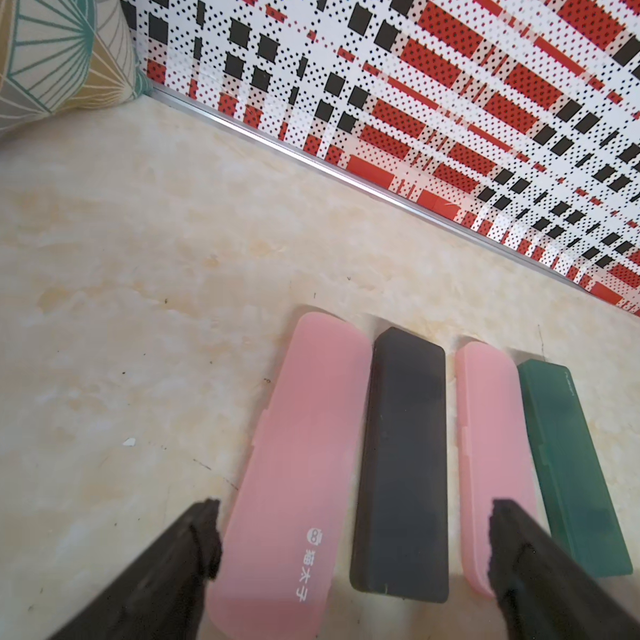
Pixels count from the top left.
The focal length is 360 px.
Which way sideways should the green case near 575,494 move so that it sits halfway across the photo horizontally?
1. left
2. right
=> 1
hey, in this photo is the end black case near 401,536 on the left or right side of the green case near 575,494?
1. left
2. right
=> 1
Lateral alignment with the pink case near 280,541: which direction should the gripper move?
1. left
2. right
=> 1
